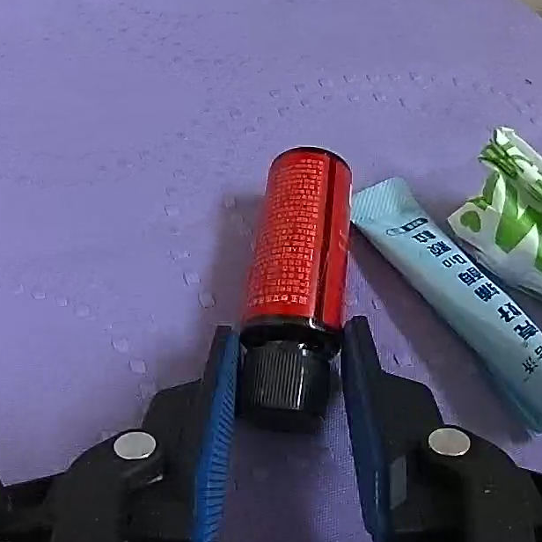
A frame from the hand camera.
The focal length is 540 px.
- Sliding a ruler held flat across the picture from its top edge downward, which of the light-blue packet at pixel x=534, y=377 or the red-and-black cylindrical tube does the ruler reach first?
- The red-and-black cylindrical tube.
- Would a block dropped immediately to the image-left of the red-and-black cylindrical tube crowd the space between the red-and-black cylindrical tube and the light-blue packet at pixel x=534, y=377?
- No.
- For a loop over y counting down from height-1 in top-left-origin pixel coordinates, which is reached first, the light-blue packet at pixel x=534, y=377 or the red-and-black cylindrical tube?
- The light-blue packet.
- If the arm must stay on the far side of the red-and-black cylindrical tube from the light-blue packet at pixel x=534, y=377, which side of the red-and-black cylindrical tube should it be on, left or right?
- Left.
